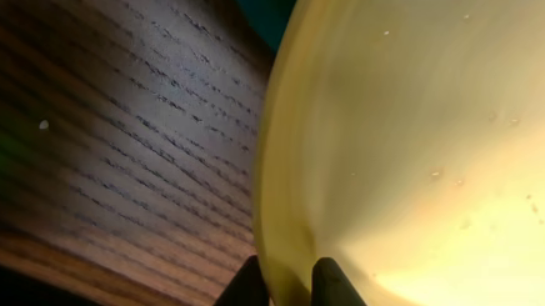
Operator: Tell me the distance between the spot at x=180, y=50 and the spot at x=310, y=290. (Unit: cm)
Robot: 6.4 centimeters
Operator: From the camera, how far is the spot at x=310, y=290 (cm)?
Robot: 9.8 centimeters
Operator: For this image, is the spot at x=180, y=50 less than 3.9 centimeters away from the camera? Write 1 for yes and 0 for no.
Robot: 0
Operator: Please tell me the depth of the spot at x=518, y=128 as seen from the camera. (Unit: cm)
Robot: 9.4 centimeters
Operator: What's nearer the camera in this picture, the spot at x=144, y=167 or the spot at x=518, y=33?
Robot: the spot at x=518, y=33
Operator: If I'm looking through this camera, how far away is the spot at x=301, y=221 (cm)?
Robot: 9.3 centimeters
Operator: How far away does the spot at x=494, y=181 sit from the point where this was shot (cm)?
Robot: 10.1 centimeters
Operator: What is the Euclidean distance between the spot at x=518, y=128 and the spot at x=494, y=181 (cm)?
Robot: 1.5 centimeters
